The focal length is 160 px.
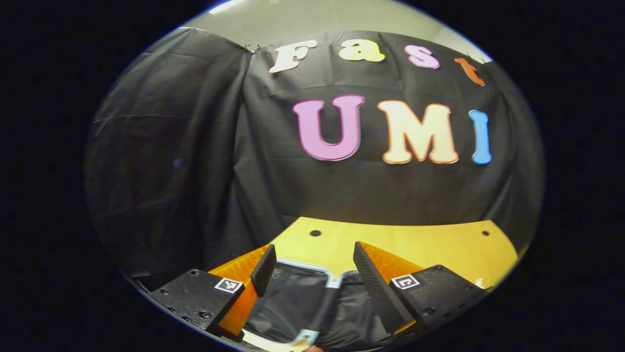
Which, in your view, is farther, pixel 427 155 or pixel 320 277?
pixel 427 155

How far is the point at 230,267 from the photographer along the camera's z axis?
8.3 centimetres

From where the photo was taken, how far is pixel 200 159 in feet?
1.956

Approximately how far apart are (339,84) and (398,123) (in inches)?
12.18

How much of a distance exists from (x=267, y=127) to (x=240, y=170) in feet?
0.993

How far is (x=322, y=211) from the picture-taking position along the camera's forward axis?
0.752m

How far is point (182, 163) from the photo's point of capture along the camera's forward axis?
506mm

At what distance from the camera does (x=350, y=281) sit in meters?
0.308

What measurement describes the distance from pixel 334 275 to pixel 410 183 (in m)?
0.511

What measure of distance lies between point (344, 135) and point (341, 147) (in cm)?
5.7

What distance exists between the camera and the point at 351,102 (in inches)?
21.75

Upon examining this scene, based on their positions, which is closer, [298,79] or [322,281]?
[322,281]

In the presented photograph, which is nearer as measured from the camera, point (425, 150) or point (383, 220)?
point (425, 150)

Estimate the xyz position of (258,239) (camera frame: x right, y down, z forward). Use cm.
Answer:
(-35.8, 45.7, 92.0)

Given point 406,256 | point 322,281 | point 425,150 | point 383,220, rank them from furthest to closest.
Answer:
point 383,220, point 425,150, point 406,256, point 322,281

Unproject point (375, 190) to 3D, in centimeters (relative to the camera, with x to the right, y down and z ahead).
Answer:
(27.3, 5.9, 63.4)

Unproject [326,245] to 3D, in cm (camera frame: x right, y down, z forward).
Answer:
(5.7, 29.0, 55.2)

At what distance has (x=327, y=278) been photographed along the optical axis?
0.319 m

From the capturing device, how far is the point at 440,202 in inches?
21.41

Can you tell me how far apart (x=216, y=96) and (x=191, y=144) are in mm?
310

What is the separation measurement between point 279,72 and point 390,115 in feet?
1.919

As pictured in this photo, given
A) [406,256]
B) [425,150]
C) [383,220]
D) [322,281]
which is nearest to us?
[322,281]

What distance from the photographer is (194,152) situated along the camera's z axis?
55.6 centimetres
